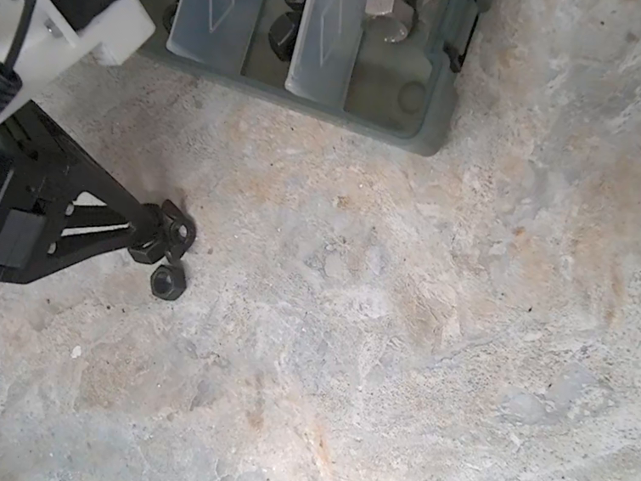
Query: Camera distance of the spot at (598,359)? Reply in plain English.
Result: Estimated at 24.5 centimeters.
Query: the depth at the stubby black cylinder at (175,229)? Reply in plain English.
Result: Roughly 35.2 centimeters.
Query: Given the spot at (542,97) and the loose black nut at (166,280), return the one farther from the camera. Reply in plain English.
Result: the loose black nut at (166,280)
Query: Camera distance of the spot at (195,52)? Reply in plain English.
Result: The spot at (195,52) sits about 30.9 centimeters away.
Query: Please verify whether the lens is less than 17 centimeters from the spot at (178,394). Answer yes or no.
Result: no
